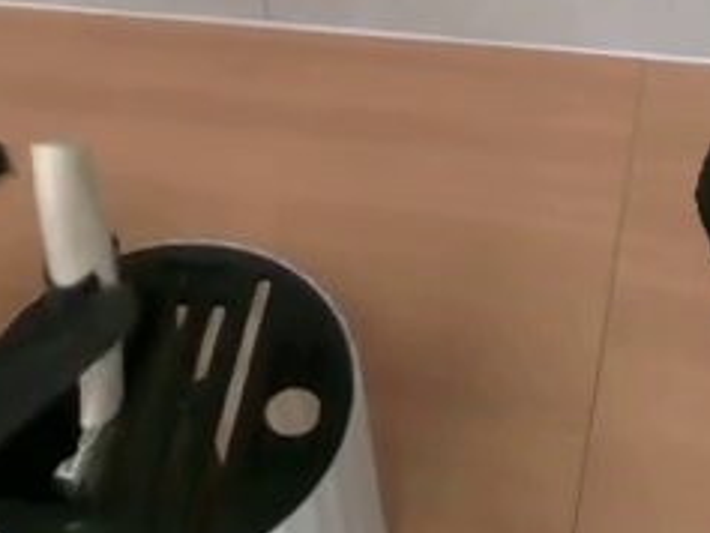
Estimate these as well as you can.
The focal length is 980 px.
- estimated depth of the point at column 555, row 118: 742 millimetres
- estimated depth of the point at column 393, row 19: 809 millimetres
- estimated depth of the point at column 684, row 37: 738 millimetres
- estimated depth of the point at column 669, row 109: 728 millimetres
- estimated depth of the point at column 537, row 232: 687 millimetres
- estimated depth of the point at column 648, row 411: 580 millimetres
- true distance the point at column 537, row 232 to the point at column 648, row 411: 156 millimetres
